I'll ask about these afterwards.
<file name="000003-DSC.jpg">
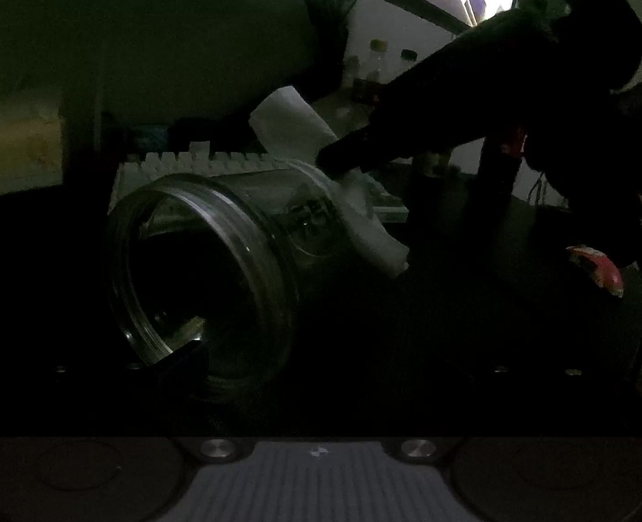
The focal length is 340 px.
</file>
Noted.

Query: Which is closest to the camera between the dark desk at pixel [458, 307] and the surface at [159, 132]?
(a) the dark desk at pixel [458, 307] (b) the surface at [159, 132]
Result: a
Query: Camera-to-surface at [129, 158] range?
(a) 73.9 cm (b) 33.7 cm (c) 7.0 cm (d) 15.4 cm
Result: b
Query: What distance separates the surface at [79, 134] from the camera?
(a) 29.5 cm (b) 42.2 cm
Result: b
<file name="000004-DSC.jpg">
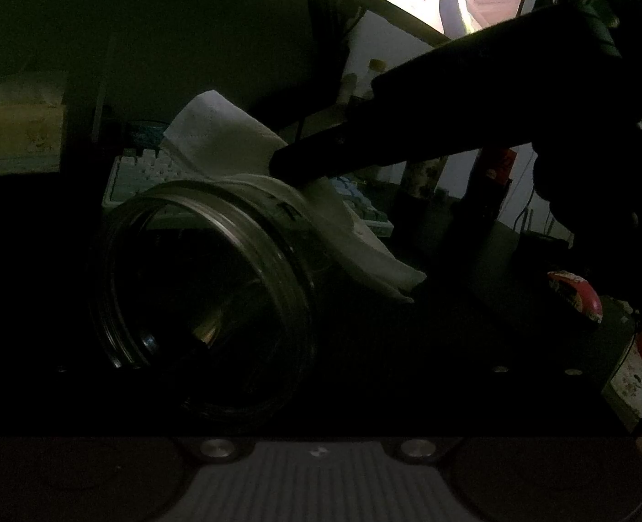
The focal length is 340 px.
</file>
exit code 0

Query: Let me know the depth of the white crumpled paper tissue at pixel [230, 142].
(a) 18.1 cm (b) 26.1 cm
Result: a
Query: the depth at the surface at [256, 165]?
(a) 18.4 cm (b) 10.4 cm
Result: a
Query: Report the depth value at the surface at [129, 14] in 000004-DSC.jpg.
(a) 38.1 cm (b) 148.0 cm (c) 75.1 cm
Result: a
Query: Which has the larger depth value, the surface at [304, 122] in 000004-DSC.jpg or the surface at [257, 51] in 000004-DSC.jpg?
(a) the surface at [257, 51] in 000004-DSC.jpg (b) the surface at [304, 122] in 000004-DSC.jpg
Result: b
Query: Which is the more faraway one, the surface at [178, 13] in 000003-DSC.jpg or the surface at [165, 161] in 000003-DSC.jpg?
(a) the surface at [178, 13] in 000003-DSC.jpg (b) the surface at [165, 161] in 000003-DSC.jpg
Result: a
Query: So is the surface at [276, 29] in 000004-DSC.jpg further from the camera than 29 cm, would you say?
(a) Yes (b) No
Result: a
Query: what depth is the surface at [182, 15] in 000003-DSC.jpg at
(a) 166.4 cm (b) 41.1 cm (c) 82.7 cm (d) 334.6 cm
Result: b
